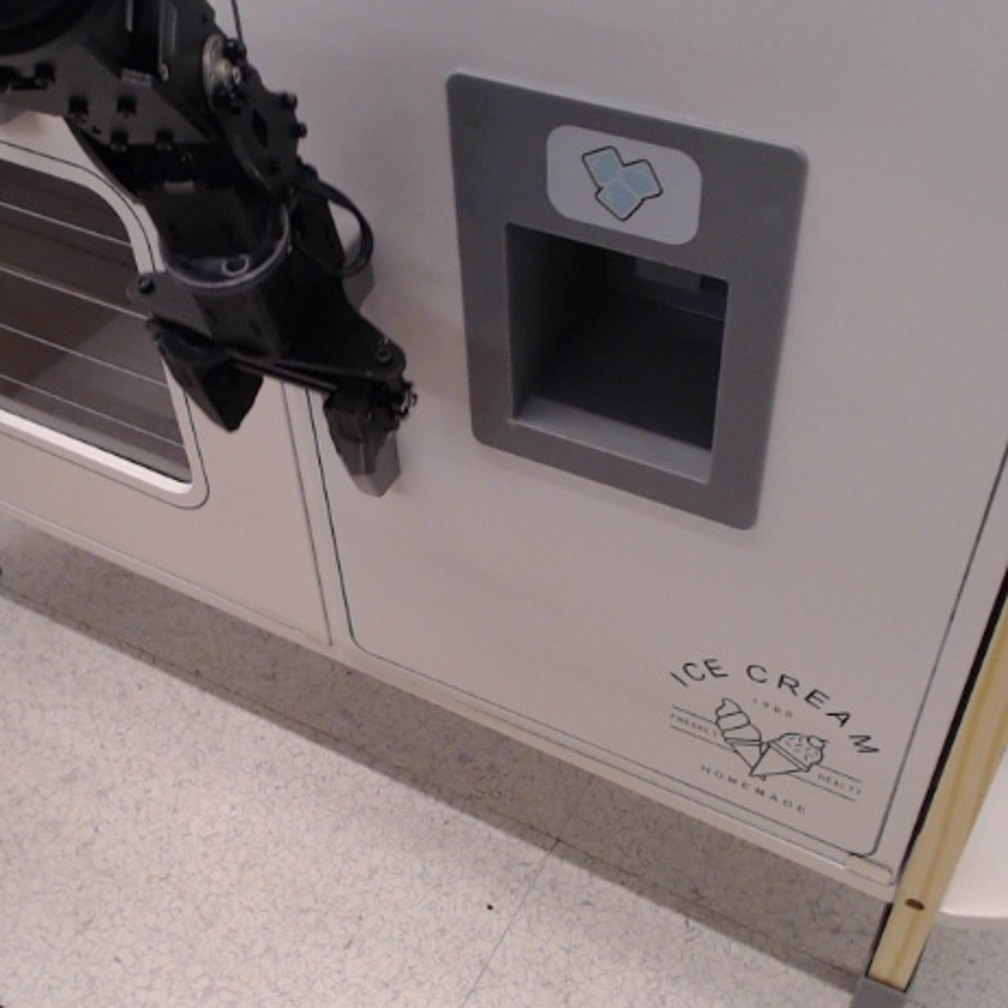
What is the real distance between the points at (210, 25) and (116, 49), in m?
0.043
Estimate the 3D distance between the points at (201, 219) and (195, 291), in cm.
2.5
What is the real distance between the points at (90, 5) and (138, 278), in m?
0.197
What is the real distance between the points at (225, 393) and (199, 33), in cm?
18.2
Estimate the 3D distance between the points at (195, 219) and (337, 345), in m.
0.071
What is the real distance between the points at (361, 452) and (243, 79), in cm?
15.2
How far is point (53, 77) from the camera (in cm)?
28.9
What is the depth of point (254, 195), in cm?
38.0
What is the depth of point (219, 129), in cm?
33.6
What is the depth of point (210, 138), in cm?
33.3
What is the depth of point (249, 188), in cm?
37.6
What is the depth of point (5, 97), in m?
0.304
